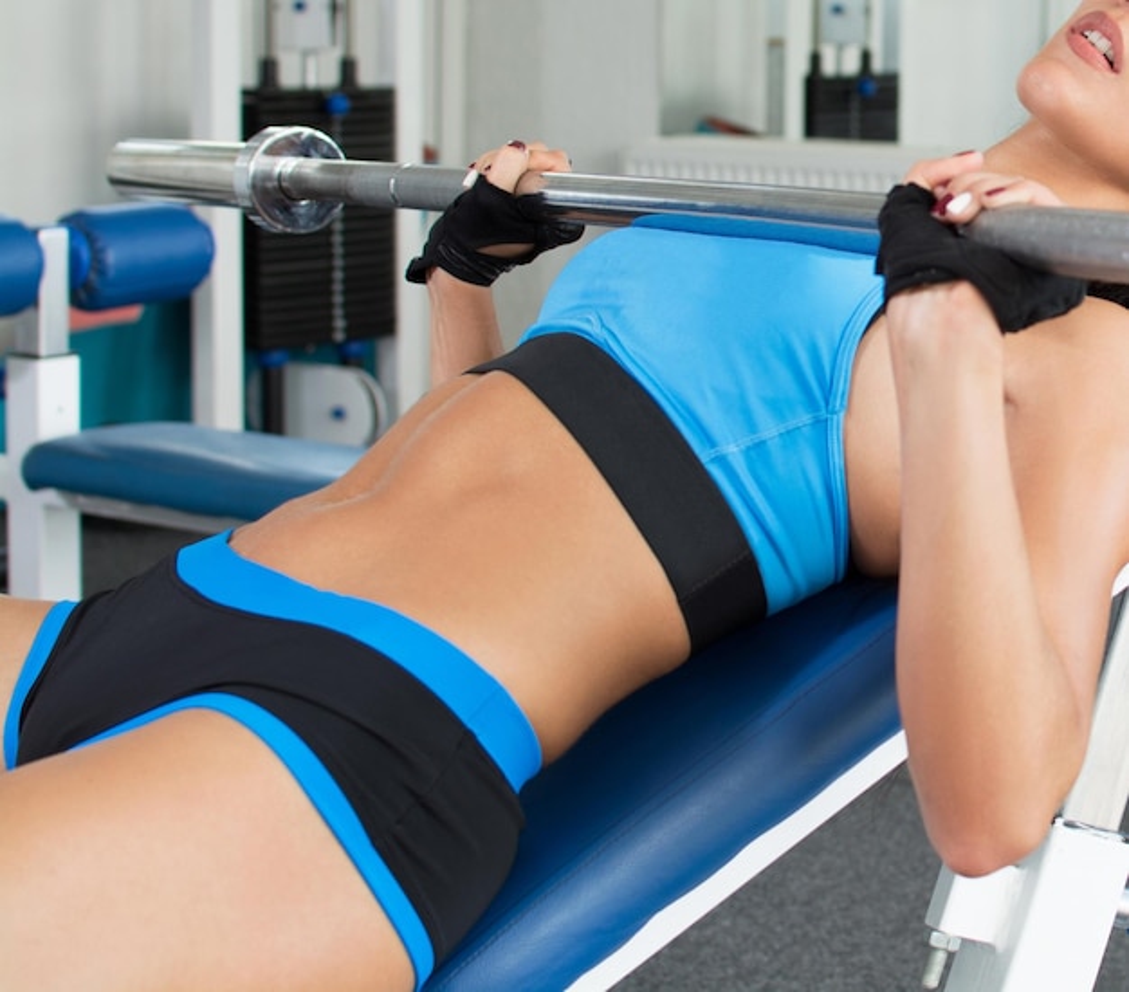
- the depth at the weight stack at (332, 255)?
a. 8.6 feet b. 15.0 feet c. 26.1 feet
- b
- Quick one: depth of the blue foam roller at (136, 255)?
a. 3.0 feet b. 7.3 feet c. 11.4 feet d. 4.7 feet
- c
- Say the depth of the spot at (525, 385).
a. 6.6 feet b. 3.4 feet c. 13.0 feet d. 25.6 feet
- a
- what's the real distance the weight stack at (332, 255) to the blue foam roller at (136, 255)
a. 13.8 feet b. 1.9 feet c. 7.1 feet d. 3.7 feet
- d
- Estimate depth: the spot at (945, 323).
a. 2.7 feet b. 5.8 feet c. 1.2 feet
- b
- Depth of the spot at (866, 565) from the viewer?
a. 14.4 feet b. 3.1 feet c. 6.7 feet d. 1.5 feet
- c
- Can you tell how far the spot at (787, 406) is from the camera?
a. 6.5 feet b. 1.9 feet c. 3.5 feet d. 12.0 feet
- a
